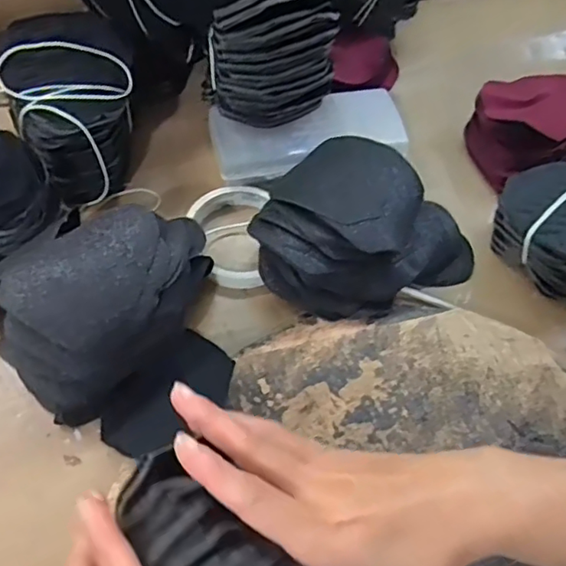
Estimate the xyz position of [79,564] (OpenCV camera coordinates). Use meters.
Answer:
(-0.093, 0.129, 0.257)

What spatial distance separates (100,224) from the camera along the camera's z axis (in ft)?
1.27

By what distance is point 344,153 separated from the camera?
18.22 inches

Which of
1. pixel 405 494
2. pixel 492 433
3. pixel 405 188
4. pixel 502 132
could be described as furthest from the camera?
pixel 502 132

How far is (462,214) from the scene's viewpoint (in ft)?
1.69

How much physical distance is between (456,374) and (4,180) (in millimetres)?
344

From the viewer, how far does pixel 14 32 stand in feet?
1.46

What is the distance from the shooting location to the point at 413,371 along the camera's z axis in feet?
1.37

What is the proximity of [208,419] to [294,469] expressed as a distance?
4.9 cm

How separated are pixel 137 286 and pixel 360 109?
25.2 cm

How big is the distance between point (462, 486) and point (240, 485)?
0.11 meters

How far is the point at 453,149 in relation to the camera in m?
0.54

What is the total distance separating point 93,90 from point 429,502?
37.6 cm

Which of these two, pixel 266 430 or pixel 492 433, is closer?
pixel 266 430

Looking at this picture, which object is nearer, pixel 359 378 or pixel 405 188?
pixel 359 378

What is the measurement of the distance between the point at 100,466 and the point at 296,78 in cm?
31.6

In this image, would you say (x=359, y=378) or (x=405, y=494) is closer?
(x=405, y=494)

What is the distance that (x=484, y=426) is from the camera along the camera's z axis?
1.304 feet

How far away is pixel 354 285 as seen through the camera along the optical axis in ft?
1.38

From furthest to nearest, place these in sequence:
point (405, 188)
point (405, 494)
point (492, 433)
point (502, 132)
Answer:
point (502, 132), point (405, 188), point (492, 433), point (405, 494)

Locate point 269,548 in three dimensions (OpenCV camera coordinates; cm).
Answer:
(-0.7, 12.5, 26.5)

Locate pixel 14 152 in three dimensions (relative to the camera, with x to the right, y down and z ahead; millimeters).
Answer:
(-183, -88, 401)

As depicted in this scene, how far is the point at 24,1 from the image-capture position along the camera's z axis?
22.37 inches
